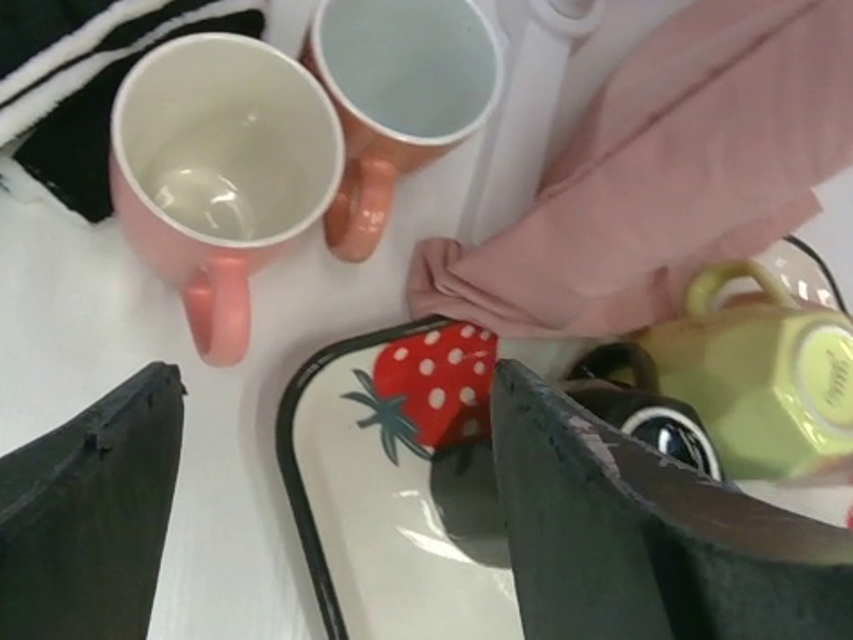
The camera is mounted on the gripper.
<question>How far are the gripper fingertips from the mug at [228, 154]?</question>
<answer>22.2 centimeters</answer>
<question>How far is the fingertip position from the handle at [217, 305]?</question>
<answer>13.2 centimeters</answer>
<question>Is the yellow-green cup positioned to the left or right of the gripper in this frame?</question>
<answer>right</answer>
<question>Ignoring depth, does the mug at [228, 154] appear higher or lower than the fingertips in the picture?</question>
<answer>higher</answer>
